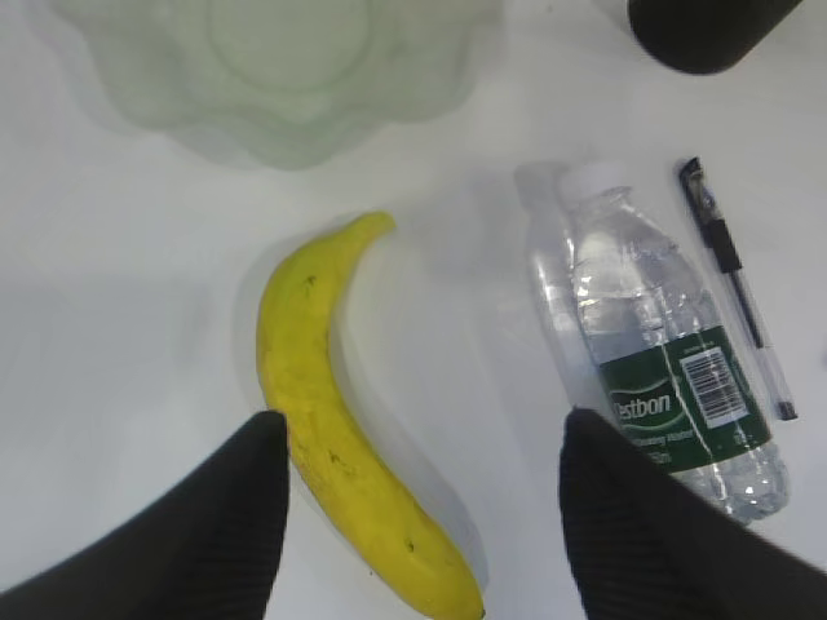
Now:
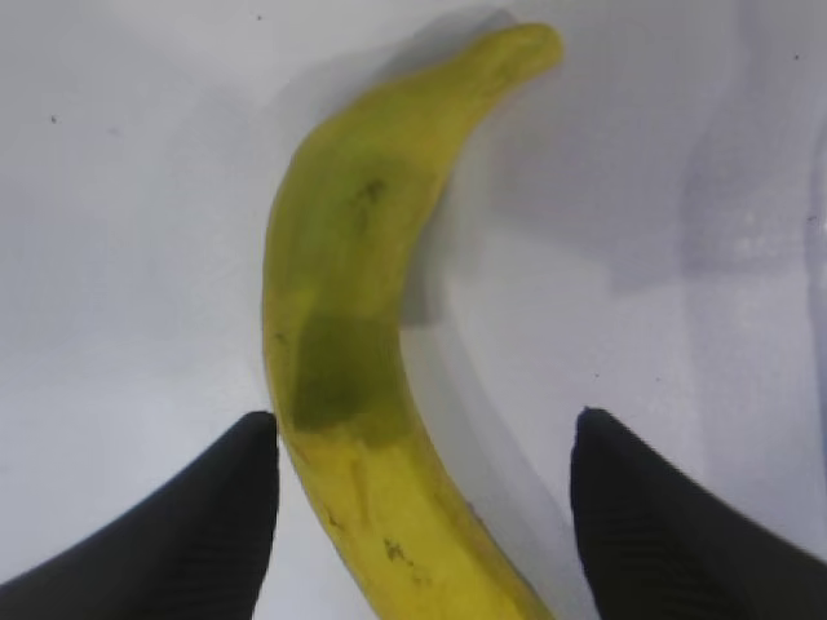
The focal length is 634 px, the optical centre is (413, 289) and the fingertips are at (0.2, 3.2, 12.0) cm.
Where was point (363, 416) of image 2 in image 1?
[312, 386]
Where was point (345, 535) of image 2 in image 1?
[307, 453]
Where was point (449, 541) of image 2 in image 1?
[364, 453]
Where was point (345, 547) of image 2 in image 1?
[307, 460]
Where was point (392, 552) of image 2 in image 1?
[333, 458]
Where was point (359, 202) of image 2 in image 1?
[305, 284]
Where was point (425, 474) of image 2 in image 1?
[347, 418]
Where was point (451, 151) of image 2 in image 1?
[347, 265]
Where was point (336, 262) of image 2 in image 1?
[295, 312]
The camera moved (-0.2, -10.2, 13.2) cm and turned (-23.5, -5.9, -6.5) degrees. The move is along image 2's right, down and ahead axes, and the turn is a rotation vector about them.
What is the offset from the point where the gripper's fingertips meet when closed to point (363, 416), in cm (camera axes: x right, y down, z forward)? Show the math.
In image 1: (312, 386)
Lens distortion: small
Without the rotation = (312, 386) rotated by (23.5, 5.9, 6.5) degrees = (382, 114)
Disparity in y = 114 − 416 = -302 px
Pixels from centre = 114 − 289 = -175 px
Depth = (focal length × move down − pixels from centre × move ahead) / disparity = (634 × (-10.2) − (-175) × 13.2) / (-302) = (-6466.8 − (-2310)) / (-302) = -4156.8 / (-302) = 13.8 cm
Right of the camera = (x − centre x) × depth / focal length = (363 − 413) × 13.8 / 634 = -1.1 cm
Down from the camera = (y − centre y) × depth / focal length = (416 − 289) × 13.8 / 634 = 2.8 cm
From the fingertips = (right, down, depth) − fingertips = (-1.1, 2.8, 13.8) − (0.2, 3.2, 12.0) = (-1.3, -0.4, 1.8) cm
Would the fingertips close on that exact spot? no
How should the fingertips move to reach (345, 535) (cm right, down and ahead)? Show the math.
In image 1: (307, 453)
Lens distortion: small
Without the rotation = (307, 453) rotated by (23.5, 5.9, 6.5) degrees = (373, 180)
Disparity in y = 180 − 535 = -355 px
Pixels from centre = 180 − 289 = -109 px
Depth = (focal length × move down − pixels from centre × move ahead) / disparity = (634 × (-10.2) − (-109) × 13.2) / (-355) = (-6466.8 − (-1438.8)) / (-355) = -5028 / (-355) = 14.2 cm
Right of the camera = (x − centre x) × depth / focal length = (345 − 413) × 14.2 / 634 = -1.5 cm
Down from the camera = (y − centre y) × depth / focal length = (535 − 289) × 14.2 / 634 = 5.5 cm
From the fingertips = (right, down, depth) − fingertips = (-1.5, 5.5, 14.2) − (0.2, 3.2, 12.0) = (-1.7, 2.3, 2.2) cm
Would the fingertips close on that exact spot? no
